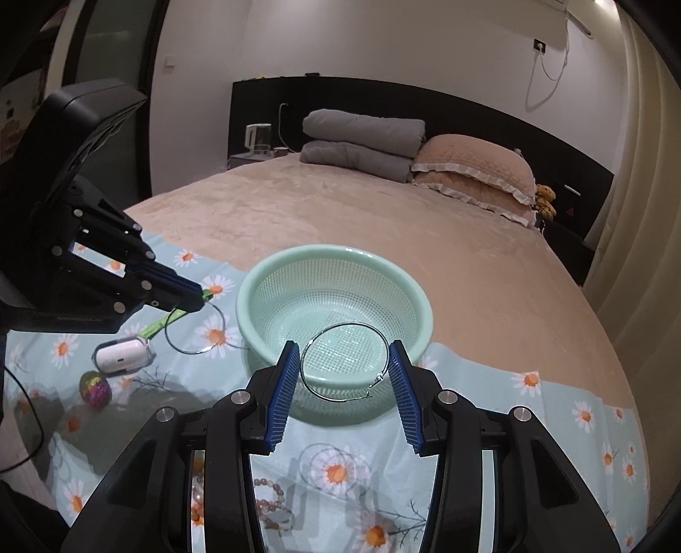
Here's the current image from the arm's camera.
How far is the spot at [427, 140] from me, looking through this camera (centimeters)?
133.6
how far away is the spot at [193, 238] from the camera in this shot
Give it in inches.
19.0
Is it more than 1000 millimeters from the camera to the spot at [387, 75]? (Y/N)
Y.
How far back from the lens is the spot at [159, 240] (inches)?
17.7
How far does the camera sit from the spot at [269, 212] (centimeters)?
62.8
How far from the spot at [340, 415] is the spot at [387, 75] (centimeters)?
188.2
